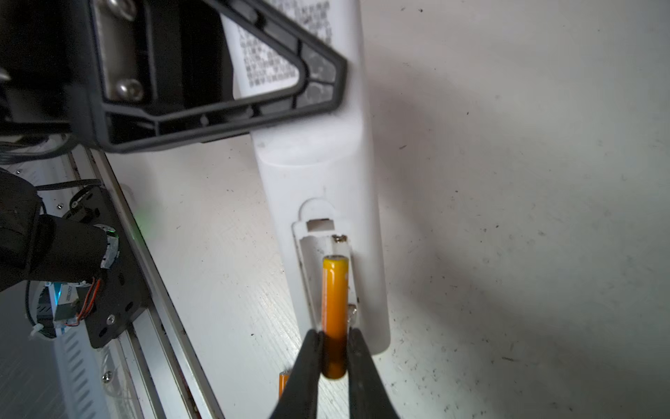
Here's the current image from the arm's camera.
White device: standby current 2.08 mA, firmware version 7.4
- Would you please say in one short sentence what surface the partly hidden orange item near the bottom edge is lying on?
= It is lying on the pale, speckled tabletop.
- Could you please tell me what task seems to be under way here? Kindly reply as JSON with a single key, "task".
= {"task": "putting a battery into the open compartment of a white handheld device"}
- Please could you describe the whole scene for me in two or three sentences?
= A dark gripper at the bottom holds an orange battery over a long white device with an open compartment. Black robotic hardware reaches in from the upper left over the device, and another orange item is partly visible near the bottom. The background is a pale, speckled surface, with metal rails and wiring on the left.
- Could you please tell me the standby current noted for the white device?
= 2.08 mA
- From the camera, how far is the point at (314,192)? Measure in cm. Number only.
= 9.4
